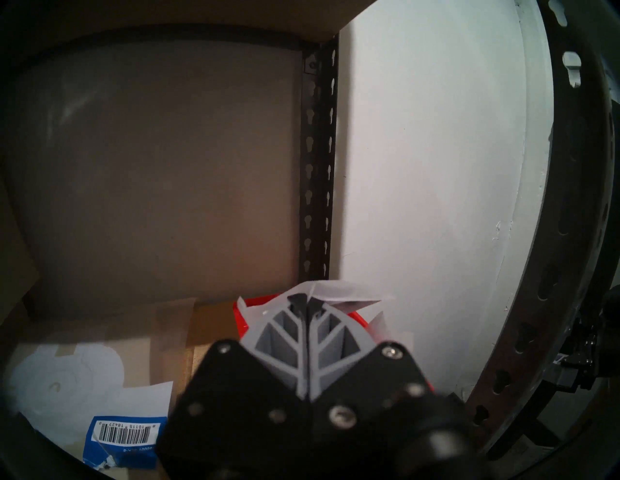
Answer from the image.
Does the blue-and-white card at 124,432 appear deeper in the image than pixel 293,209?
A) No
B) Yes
A
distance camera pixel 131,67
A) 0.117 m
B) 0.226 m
B
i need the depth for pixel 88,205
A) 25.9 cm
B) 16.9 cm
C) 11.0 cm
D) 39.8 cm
A
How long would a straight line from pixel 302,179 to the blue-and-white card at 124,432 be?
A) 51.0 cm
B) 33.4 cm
B
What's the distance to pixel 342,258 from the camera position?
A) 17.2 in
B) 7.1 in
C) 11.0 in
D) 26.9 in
A
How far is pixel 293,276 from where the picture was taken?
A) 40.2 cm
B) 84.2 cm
A
